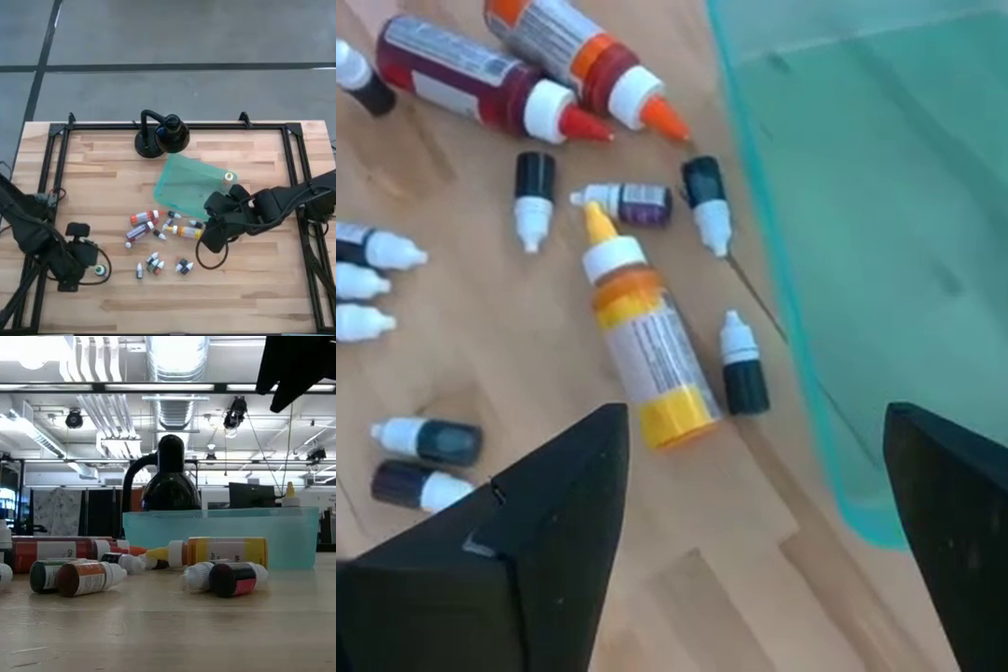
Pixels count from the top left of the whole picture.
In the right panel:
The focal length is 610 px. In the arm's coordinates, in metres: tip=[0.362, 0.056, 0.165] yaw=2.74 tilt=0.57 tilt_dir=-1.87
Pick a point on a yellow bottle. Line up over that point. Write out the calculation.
Yellow bottle: pixel (643, 340)
Spot straight below the gripper: (760, 454)
Offset right in the picture: about -0.049 m
Offset up in the picture: about 0.047 m
Picture right, in the arm's axes = (cos(yaw), sin(yaw)) = (cos(2.74), sin(2.74)) = (-0.920, 0.391)
Picture up, in the arm's axes = (-sin(yaw), cos(yaw)) = (-0.391, -0.920)
Move = offset right * picture right + offset up * picture up = -0.049 * (-0.920, 0.391) + 0.047 * (-0.391, -0.920) = (0.027, -0.062) m
Goal = tip + move = (0.362, 0.056) + (0.027, -0.062) = (0.389, -0.006) m
Distance to move = sqrt(0.027^2 + (-0.062)^2) = 0.068 m
Lined up to begin with (within 0.02 m)? 0.068 >= 0.02, so no
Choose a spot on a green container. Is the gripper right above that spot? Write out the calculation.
Green container: pixel (995, 245)
Spot straight below the gripper: (760, 454)
Offset right in the picture: about 0.117 m
Offset up in the picture: about 0.102 m
Picture right, in the arm's axes = (cos(yaw), sin(yaw)) = (cos(2.74), sin(2.74)) = (-0.920, 0.391)
Picture up, in the arm's axes = (-sin(yaw), cos(yaw)) = (-0.391, -0.920)
Move = offset right * picture right + offset up * picture up = 0.117 * (-0.920, 0.391) + 0.102 * (-0.391, -0.920) = (-0.148, -0.048) m
Goal = tip + move = (0.362, 0.056) + (-0.148, -0.048) = (0.214, 0.008) m
Distance to move = sqrt((-0.148)^2 + (-0.048)^2) = 0.156 m
Lined up (within 0.02 m)? 0.156 >= 0.02, so no
